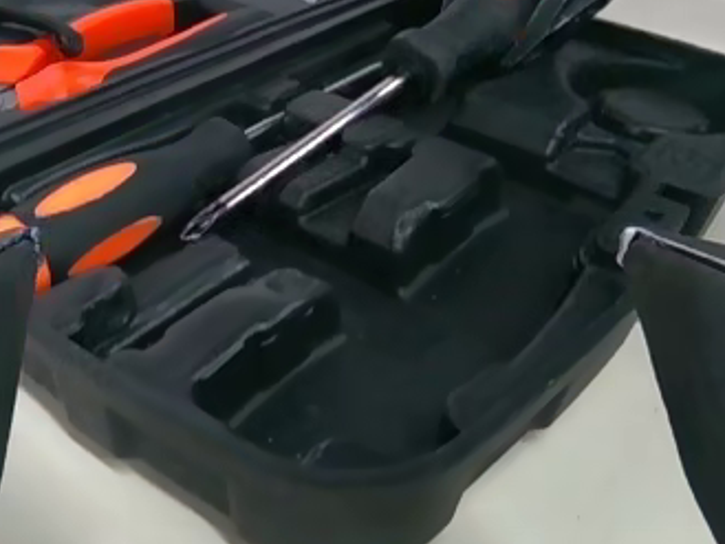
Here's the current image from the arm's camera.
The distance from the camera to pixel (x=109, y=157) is 23 cm.
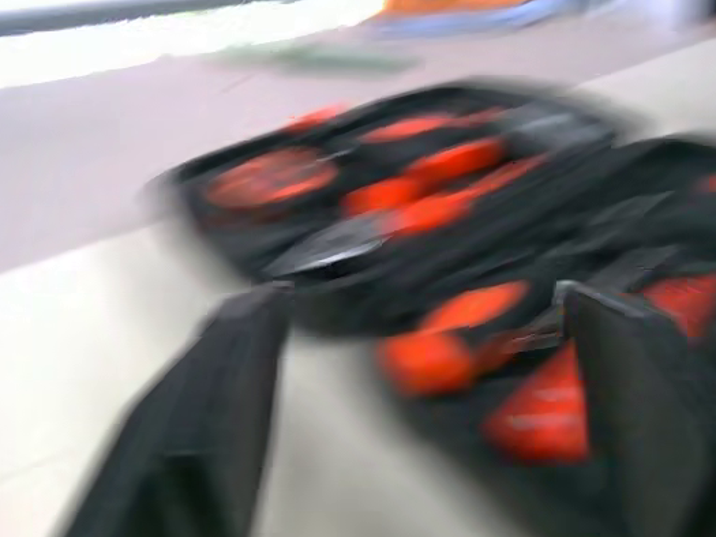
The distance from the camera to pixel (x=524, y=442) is 13 cm.
